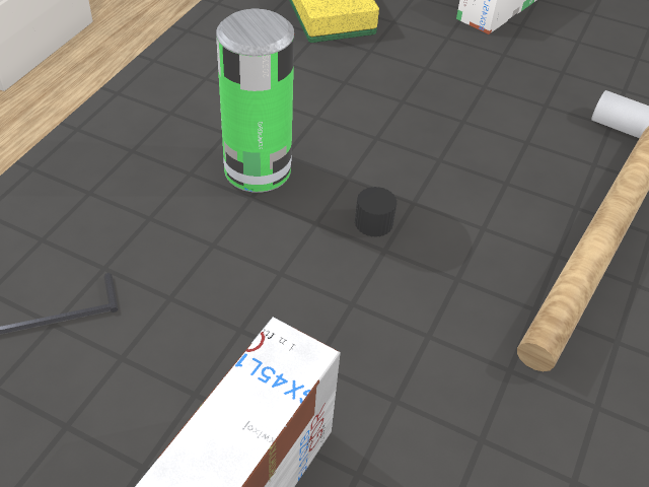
**Question:** Using depth, how far is the cap located at (x=375, y=211) from the can located at (x=256, y=97)? Use cm.
**Answer:** About 11.9 centimetres, straight-line.

**Question:** Using depth, how far is the spot at (x=480, y=5) from the hammer located at (x=611, y=217)? Use cm.
**Answer:** About 28.5 centimetres, straight-line.

**Question:** Using depth, how far is the spot at (x=274, y=379) from the spot at (x=166, y=38)? Use cm.
**Answer:** About 45.7 centimetres, straight-line.

**Question:** Using depth, how far is the spot at (x=253, y=372) from the spot at (x=212, y=46)? Use cm.
**Answer:** About 43.1 centimetres, straight-line.

**Question:** Using depth, how far is the spot at (x=563, y=290) from the spot at (x=622, y=110)? Use cm.
**Answer:** About 21.6 centimetres, straight-line.

**Question:** Estimate the distance between the camera and the cap located at (x=375, y=211). Use cm.
**Answer:** About 57.9 centimetres.

**Question:** What's the depth of the hammer located at (x=611, y=217) in this frame? Use cm.
**Answer:** 58.4 centimetres.

**Question:** Which object has the greater depth, the spot at (x=166, y=38) or the can located at (x=256, y=97)?
**Answer:** I think the spot at (x=166, y=38).

